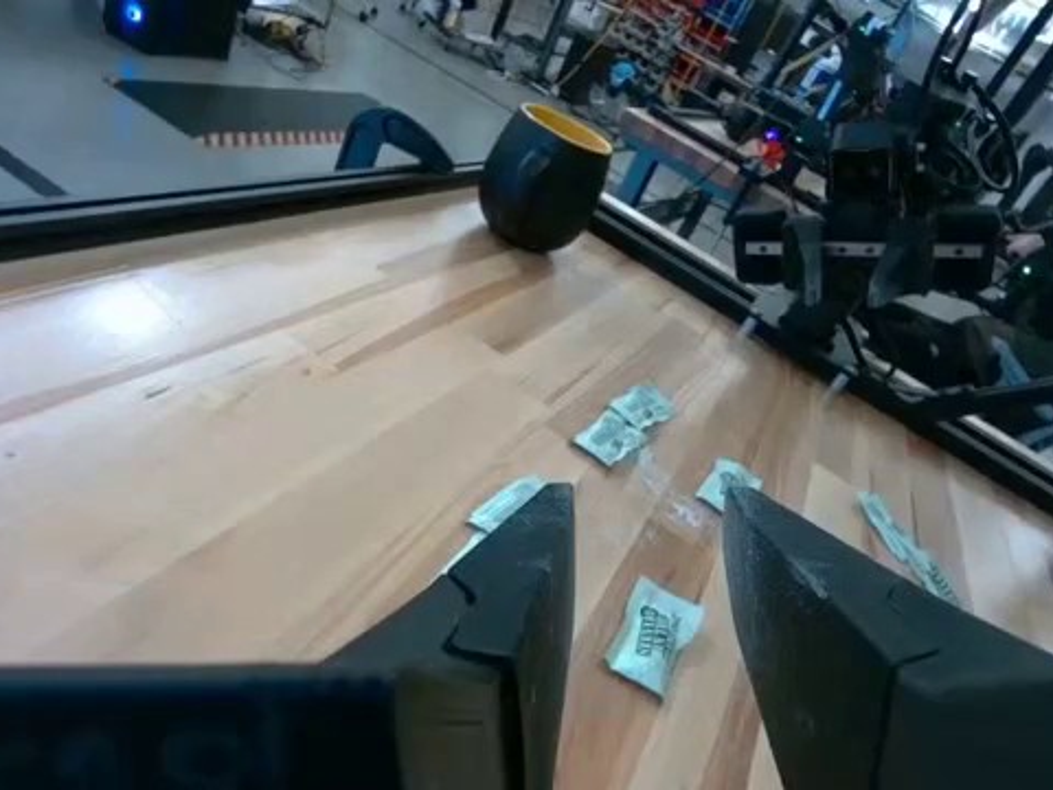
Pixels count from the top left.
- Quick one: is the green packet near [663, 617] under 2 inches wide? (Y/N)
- Y.
